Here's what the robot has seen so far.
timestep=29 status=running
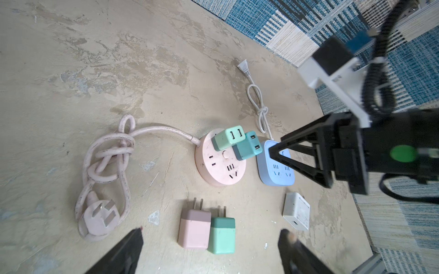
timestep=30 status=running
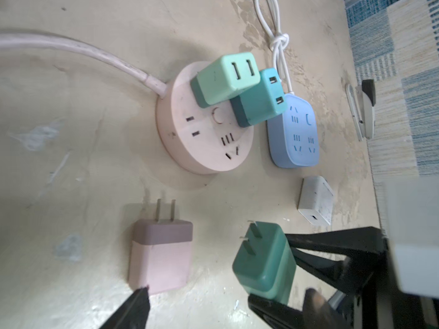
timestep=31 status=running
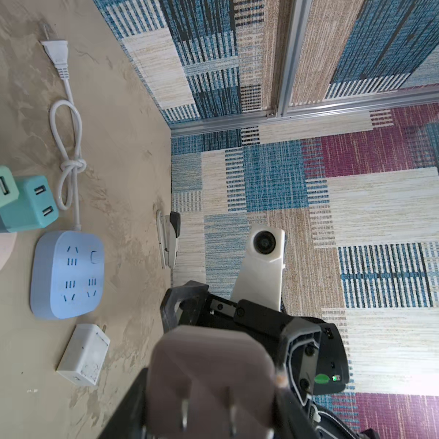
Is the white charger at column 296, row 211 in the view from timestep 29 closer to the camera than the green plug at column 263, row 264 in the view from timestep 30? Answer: no
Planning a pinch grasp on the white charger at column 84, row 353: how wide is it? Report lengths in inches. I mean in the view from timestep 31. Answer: 2.2 in
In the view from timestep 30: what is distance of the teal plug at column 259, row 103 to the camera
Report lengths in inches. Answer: 7.6 in
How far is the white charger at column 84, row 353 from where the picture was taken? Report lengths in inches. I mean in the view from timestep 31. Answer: 12.3 in
